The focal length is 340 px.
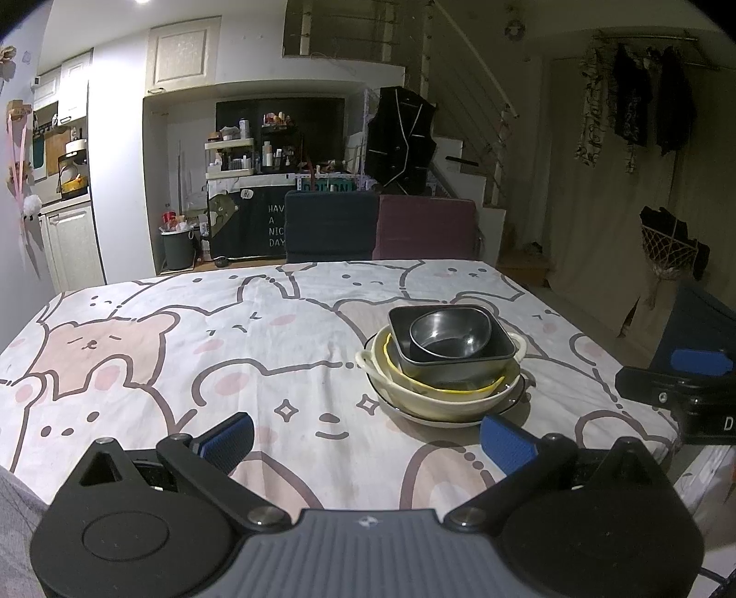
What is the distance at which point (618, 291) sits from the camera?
83.61 inches

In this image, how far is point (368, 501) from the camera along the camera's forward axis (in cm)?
29.5

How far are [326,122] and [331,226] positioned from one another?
55.47 inches

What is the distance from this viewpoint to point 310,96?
204.2cm

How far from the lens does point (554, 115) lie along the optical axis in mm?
2324

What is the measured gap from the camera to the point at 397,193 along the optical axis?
7.053 feet

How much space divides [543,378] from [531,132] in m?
2.987

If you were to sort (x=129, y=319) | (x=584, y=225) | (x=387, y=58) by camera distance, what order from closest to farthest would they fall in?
(x=129, y=319) < (x=387, y=58) < (x=584, y=225)

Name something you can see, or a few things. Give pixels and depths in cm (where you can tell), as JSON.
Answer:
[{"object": "yellow-rimmed bowl", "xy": [464, 393], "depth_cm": 33.8}, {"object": "maroon chair", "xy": [426, 227], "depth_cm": 212.8}, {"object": "dark blue chair", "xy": [330, 227], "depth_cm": 136.5}, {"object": "worktop", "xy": [137, 349], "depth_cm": 47.2}, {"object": "dark-rimmed plate", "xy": [517, 400]}, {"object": "round steel bowl", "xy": [448, 333], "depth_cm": 42.7}]

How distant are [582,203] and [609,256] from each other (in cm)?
53.0

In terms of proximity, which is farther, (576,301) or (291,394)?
(576,301)

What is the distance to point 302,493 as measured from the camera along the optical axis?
29.7 cm

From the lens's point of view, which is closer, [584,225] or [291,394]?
[291,394]

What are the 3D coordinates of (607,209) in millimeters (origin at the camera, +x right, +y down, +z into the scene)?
(1880, -995, 2075)

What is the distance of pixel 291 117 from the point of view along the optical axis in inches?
82.08

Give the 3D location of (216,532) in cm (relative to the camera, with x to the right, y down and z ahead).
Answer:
(-2.8, 3.6, 5.2)

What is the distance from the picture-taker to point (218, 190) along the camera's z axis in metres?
1.970

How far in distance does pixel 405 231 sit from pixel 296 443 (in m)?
1.921
